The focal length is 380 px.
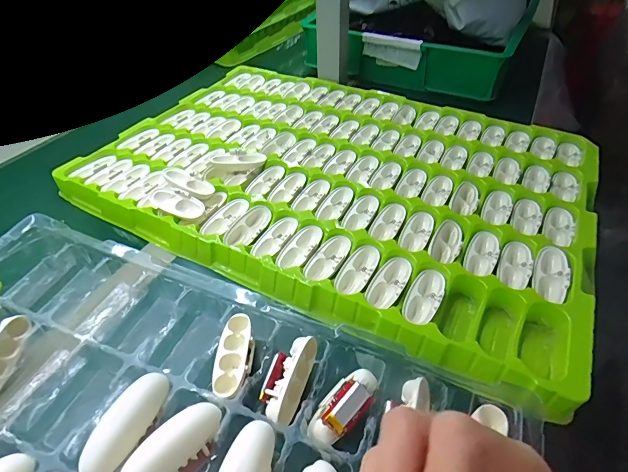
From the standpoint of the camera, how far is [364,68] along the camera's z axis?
695 mm

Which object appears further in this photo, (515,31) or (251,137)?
(515,31)

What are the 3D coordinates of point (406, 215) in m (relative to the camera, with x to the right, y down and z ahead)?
(0.099, -0.022, 0.402)

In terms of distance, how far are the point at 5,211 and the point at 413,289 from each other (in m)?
0.565

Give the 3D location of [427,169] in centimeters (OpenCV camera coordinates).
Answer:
(13.8, -8.1, 45.7)

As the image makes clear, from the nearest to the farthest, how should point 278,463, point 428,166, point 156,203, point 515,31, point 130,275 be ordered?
point 278,463, point 130,275, point 156,203, point 428,166, point 515,31

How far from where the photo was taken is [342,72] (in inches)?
24.68

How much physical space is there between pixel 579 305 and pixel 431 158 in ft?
0.813

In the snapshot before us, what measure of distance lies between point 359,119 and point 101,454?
483 millimetres

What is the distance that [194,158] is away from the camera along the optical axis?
0.493 m

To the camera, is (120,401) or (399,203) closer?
(120,401)

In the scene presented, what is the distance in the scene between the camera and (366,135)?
0.532 meters

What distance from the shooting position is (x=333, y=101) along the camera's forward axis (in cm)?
59.8

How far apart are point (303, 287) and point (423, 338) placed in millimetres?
106

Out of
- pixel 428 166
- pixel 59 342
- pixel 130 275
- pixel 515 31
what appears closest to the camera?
pixel 59 342

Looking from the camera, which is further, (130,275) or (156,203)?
(156,203)

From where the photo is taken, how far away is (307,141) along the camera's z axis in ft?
1.691

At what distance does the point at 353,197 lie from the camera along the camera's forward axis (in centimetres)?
42.6

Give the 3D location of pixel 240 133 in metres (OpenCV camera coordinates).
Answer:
(-0.106, -0.146, 0.536)

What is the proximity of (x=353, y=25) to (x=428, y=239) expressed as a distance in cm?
56.7

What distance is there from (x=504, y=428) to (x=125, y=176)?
0.469m

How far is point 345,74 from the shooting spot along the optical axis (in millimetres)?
642

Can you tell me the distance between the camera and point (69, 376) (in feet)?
0.966
